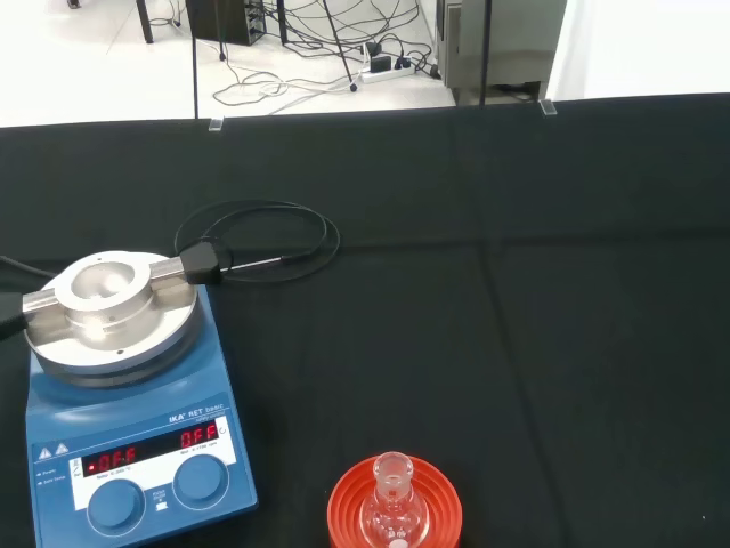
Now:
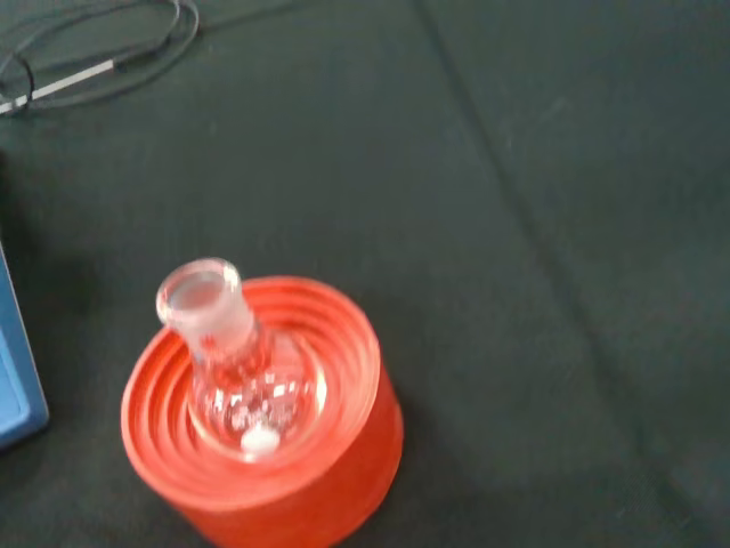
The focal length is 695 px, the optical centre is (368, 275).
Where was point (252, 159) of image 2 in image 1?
[373, 356]
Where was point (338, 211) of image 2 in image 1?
[426, 407]
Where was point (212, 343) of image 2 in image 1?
[394, 494]
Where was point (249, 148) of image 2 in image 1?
[371, 348]
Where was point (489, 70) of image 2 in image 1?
[525, 332]
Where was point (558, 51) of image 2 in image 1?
[567, 330]
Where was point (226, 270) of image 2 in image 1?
[407, 460]
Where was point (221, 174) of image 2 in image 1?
[353, 362]
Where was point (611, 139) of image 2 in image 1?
[591, 401]
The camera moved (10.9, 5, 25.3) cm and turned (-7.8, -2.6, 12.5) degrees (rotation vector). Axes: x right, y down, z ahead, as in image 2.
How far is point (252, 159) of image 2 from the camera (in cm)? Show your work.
In image 1: (373, 356)
Lens distortion: small
Without the rotation = (373, 356) rotated by (7.8, 2.6, -12.5) degrees = (411, 255)
Shift in x = 411 − 252 = 159 px
Pixels from centre = 411 − 368 = 43 px
Depth = (focal length × move right − pixels from centre × move ahead) ÷ shift = (695 × 10.9 − 43 × 25.3) ÷ 159 = (7575.5 − 1087.9) ÷ 159 = 6487.6 ÷ 159 = 40.8 cm
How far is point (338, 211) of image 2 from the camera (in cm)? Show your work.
In image 1: (426, 407)
Lens distortion: small
Without the rotation = (426, 407) rotated by (7.8, 2.6, -12.5) degrees = (473, 293)
Shift in x = 473 − 338 = 135 px
Pixels from centre = 473 − 368 = 105 px
Depth = (focal length × move right − pixels from centre × move ahead) ÷ shift = (695 × 10.9 − 105 × 25.3) ÷ 135 = (7575.5 − 2656.5) ÷ 135 = 4919 ÷ 135 = 36.4 cm
